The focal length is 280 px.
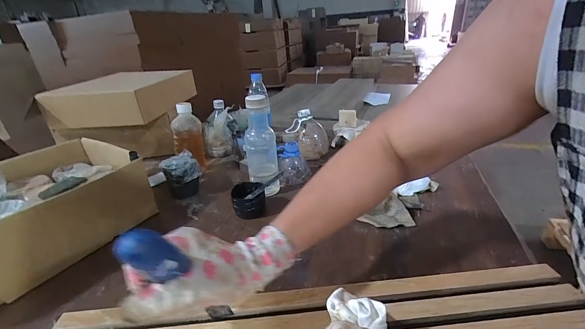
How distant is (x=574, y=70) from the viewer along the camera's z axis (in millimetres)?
170

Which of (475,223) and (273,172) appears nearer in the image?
(475,223)

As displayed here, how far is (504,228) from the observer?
46.9cm

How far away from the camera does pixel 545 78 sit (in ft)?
0.614

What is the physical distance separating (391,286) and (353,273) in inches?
3.11

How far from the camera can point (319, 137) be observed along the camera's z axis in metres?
0.714

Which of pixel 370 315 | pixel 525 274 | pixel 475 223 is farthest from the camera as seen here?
pixel 475 223

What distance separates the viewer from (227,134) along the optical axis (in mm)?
804

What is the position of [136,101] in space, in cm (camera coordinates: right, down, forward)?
(-35.8, -14.4, 64.0)

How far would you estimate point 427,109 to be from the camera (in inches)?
10.96

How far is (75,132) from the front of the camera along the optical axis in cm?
72.5

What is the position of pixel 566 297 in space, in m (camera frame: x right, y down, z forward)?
(0.297, 0.145, 0.303)

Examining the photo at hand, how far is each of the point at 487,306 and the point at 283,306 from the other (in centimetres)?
22.0

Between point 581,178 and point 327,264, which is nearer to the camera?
point 581,178

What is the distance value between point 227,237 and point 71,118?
486 millimetres

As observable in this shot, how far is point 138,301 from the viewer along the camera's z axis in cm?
19.6

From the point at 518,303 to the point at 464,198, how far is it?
272 millimetres

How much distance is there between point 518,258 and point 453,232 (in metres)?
0.089

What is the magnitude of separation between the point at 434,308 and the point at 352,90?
4.541 ft

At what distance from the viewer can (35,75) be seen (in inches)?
80.99

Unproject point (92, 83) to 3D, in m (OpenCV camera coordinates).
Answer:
(-0.592, -0.239, 0.825)

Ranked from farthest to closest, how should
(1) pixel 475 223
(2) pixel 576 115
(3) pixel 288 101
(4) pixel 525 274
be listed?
(3) pixel 288 101 → (1) pixel 475 223 → (4) pixel 525 274 → (2) pixel 576 115
